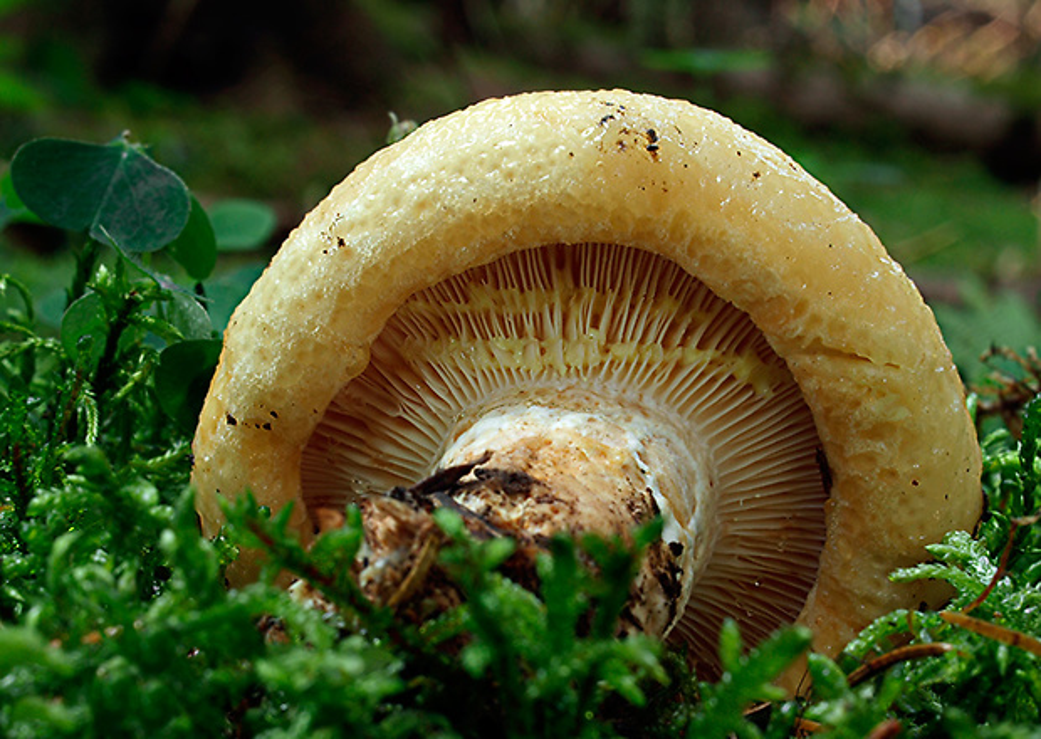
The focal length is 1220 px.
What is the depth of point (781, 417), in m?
0.139
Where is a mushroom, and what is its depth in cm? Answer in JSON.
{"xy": [610, 360], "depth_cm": 13.9}
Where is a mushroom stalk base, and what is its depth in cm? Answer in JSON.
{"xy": [559, 496], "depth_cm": 12.1}
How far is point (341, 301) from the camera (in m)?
0.127
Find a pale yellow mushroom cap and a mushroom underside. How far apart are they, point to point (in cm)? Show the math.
Pale yellow mushroom cap: pixel (650, 212), depth ≈ 12.4 cm
Mushroom underside: pixel (595, 425), depth ≈ 13.4 cm
Gap in the image plane ≈ 2.3 cm
Depth gap = 13.4 - 12.4 = 1.0 cm
Total distance = √(gap in the image plane² + depth gap²) = √(2.3² + 1.0²) = 2.5 cm
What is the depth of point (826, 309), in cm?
12.5
